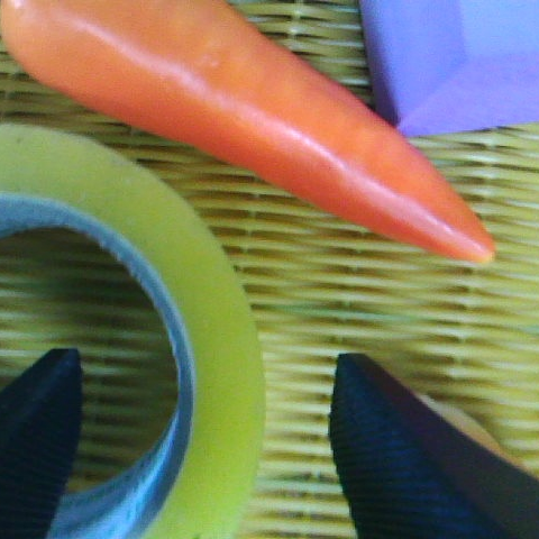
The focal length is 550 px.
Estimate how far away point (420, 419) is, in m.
0.087
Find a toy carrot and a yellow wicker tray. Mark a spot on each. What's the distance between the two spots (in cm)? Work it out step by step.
Toy carrot: pixel (183, 70), depth ~ 13.3 cm
Yellow wicker tray: pixel (475, 336), depth ~ 16.2 cm
Gap in the image plane ~ 10.8 cm
Depth gap = 16.2 - 13.3 = 2.9 cm
Total distance = sqrt(gap in the image plane**2 + depth gap**2) = sqrt(10.8**2 + 2.9**2) = 11.2 cm
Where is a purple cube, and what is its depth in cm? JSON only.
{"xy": [457, 64], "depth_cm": 11.1}
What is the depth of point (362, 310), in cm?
16.5
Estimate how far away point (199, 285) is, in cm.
12.0
